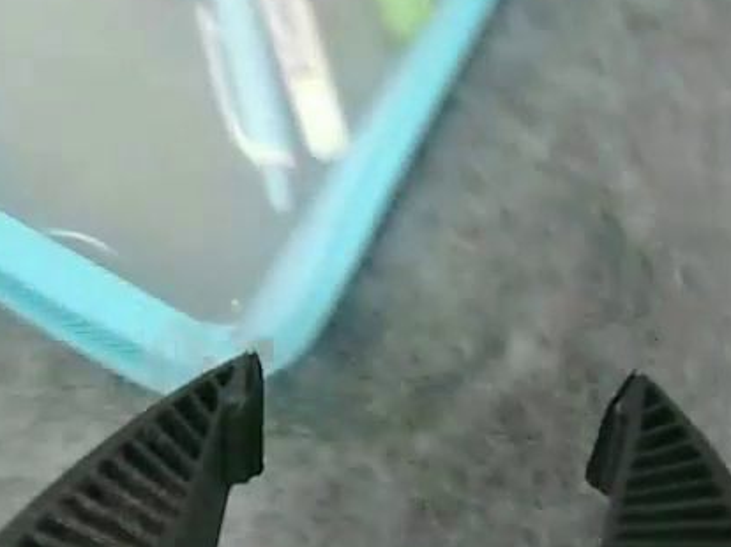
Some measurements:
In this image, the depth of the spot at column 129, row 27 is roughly 20.6 centimeters.
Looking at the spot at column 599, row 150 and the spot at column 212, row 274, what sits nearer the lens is the spot at column 212, row 274.
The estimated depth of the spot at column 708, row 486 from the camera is 10.2 centimeters.
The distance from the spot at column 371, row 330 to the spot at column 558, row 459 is 5.6 centimeters.
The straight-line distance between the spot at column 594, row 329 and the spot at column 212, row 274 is 9.9 centimeters.
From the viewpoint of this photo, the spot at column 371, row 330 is 19.8 centimeters away.
